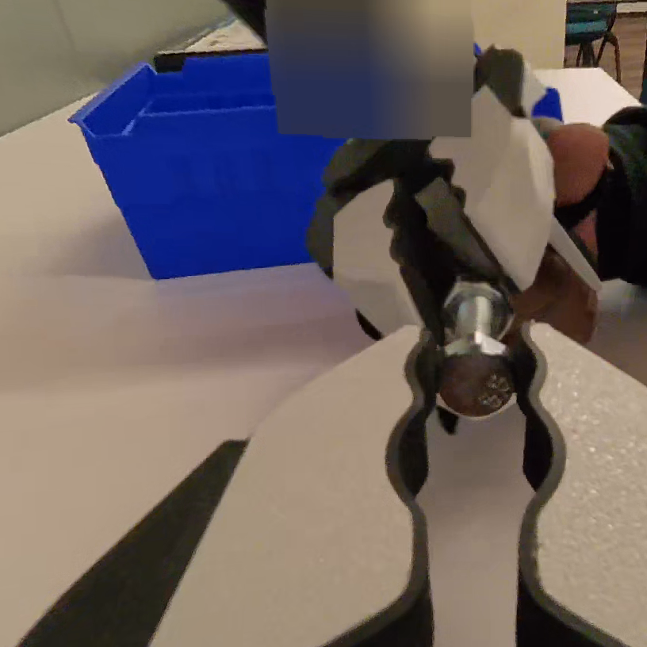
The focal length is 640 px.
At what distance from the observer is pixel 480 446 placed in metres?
0.256

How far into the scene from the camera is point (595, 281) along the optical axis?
7.12 inches

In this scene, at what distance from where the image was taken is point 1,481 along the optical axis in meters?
0.292

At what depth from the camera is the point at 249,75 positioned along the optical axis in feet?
1.893

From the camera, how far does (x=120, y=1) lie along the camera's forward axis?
3.871ft

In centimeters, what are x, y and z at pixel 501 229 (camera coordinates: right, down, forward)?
(4.3, -2.1, 14.6)

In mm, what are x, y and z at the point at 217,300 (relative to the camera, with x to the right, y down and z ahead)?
(-56, -10, 414)

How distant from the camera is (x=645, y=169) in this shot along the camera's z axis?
0.318 metres

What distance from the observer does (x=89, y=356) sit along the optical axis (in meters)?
0.376

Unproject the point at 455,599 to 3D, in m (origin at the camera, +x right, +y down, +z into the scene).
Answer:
(0.043, 0.090, 0.194)

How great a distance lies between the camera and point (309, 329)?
14.49 inches

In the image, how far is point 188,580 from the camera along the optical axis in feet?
0.252
